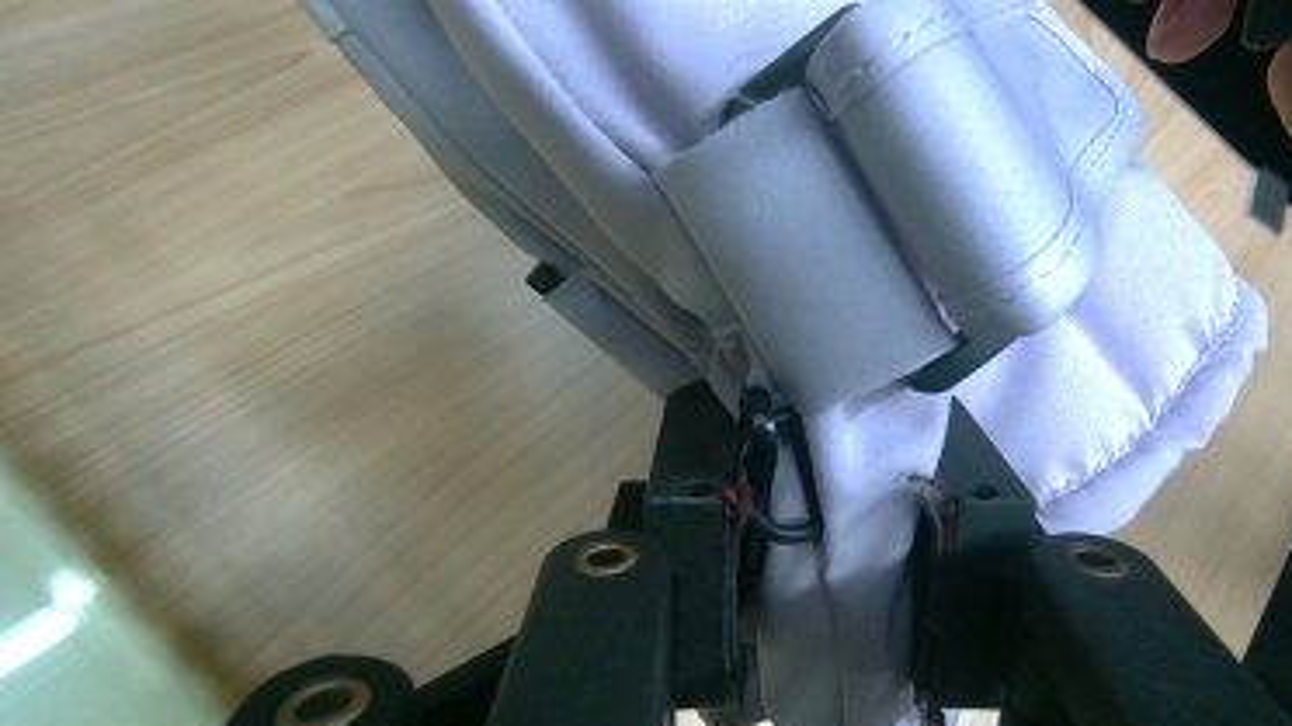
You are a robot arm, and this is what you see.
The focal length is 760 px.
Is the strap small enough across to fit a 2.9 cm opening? yes
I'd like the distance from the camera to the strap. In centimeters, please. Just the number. 7.6
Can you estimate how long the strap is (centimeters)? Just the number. 3.0
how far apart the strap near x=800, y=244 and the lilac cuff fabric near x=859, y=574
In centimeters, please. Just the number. 3.7
